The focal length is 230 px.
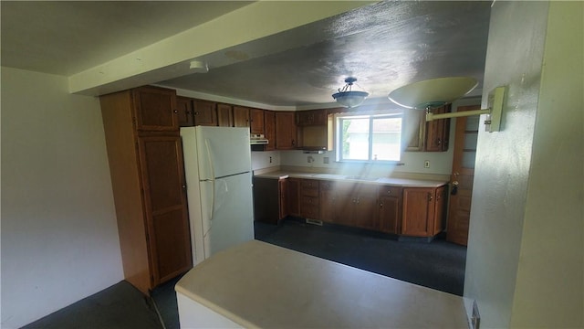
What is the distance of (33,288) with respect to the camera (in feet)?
6.43

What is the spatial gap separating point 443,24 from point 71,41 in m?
2.05

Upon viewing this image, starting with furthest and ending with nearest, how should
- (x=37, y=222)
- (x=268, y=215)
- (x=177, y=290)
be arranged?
1. (x=268, y=215)
2. (x=37, y=222)
3. (x=177, y=290)

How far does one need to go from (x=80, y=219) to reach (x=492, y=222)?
3010 mm

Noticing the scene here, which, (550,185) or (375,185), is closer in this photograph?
(550,185)

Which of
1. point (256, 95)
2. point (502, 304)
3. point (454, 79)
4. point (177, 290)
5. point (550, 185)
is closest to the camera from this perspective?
point (550, 185)

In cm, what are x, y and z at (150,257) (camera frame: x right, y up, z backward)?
(-136, -89, -223)

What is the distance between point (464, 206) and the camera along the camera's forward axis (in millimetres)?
3076

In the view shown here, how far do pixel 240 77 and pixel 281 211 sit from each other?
241 cm

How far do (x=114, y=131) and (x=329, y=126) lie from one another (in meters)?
2.99

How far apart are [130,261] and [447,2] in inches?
123

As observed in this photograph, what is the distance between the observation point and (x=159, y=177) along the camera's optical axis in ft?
7.36

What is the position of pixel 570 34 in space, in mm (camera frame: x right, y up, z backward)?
(431, 201, -359)

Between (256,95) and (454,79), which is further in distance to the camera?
(256,95)

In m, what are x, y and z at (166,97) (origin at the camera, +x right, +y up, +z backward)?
(-1.21, 0.65, -2.25)

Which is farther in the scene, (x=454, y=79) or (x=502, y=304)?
(x=454, y=79)

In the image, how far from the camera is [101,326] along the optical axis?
194 centimetres

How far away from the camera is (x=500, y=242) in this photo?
0.54 m

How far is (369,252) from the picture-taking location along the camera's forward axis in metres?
3.02

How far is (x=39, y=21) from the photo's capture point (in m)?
1.08

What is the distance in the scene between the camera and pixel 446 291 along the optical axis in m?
2.26

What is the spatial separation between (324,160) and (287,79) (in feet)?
7.10

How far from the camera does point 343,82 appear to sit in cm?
249
